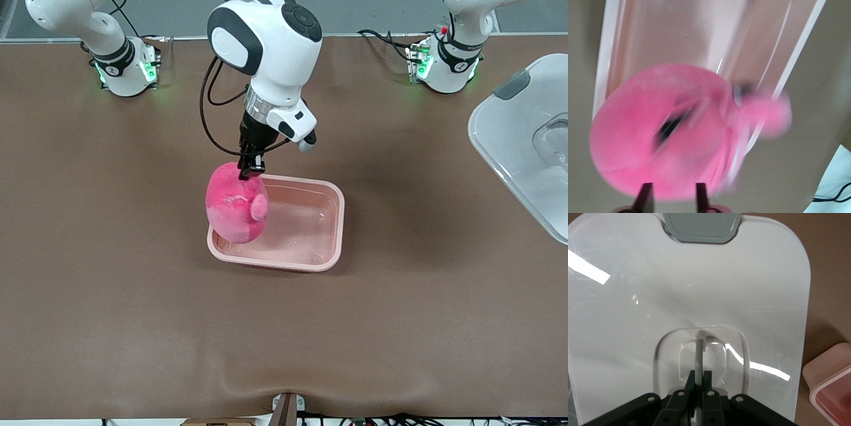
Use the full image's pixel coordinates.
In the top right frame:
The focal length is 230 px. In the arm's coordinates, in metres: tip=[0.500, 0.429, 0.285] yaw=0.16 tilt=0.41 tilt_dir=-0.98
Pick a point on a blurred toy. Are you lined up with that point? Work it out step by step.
Blurred toy: at (670, 135)
Where the gripper would land: (673, 188)
Offset right in the image: about 0.004 m
Offset up in the image: about 0.026 m
Image right, in the arm's axes = (cos(yaw), sin(yaw)) = (cos(0.16), sin(0.16)) = (0.987, 0.159)
Image up, in the arm's axes = (-sin(yaw), cos(yaw)) = (-0.159, 0.987)
Move = offset right * image right + offset up * image up = 0.004 * (0.987, 0.159) + 0.026 * (-0.159, 0.987) = (0.000, 0.026) m
New position = tip + move = (0.500, 0.429) + (0.000, 0.026) = (0.500, 0.455) m
Length of the move = sqrt(0.000^2 + 0.026^2) = 0.026 m
Lined up (within 0.02 m)? 0.026 >= 0.02, so no
